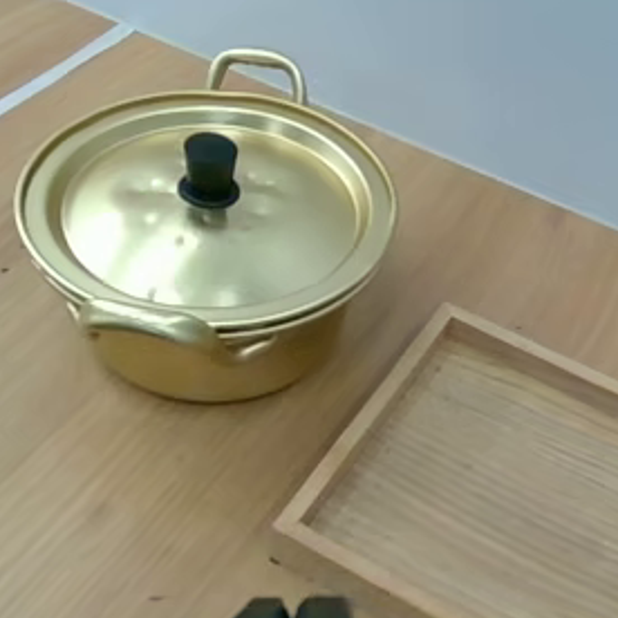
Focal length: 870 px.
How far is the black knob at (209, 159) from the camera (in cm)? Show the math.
Physical size ≈ 3.2 cm
Edge pixels: (209, 133), (209, 207)
Size in pixels = 207 - 133 = 74 px
Depth = focal length × physical size / size in pixels = 870 × 3.2 / 74 = 37.6 cm
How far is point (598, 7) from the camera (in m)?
0.459
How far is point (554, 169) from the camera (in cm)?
53.5
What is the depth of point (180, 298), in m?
0.356
